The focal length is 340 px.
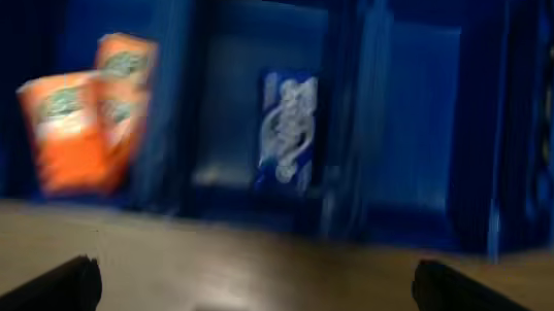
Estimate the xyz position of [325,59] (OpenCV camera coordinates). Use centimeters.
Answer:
(3.4, -6.8, 24.2)

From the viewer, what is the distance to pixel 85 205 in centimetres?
19.5

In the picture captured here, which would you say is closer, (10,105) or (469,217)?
(10,105)

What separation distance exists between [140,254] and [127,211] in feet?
0.149

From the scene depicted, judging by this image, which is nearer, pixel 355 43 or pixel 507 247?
pixel 355 43

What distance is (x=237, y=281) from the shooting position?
9.17 inches

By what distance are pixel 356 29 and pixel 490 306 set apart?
13.9 cm

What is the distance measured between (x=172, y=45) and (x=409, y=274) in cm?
21.9

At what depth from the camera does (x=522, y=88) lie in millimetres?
195

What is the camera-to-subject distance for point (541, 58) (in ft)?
0.607

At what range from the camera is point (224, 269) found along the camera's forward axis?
23.2cm

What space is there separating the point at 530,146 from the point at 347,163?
102mm

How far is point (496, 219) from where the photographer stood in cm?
20.4

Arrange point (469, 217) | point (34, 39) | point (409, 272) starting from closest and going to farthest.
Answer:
point (34, 39), point (469, 217), point (409, 272)

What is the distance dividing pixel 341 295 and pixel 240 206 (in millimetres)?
99

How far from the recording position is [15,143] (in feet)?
0.585

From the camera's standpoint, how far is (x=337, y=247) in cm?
24.2

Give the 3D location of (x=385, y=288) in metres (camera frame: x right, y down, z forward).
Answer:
(0.077, 0.096, 0.244)

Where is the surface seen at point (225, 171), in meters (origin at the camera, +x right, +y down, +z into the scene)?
(-0.036, 0.011, 0.233)

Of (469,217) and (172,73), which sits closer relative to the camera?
(172,73)

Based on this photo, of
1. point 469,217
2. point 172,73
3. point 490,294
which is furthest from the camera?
point 469,217

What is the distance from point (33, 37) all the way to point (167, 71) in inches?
3.72

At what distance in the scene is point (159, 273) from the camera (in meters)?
0.227
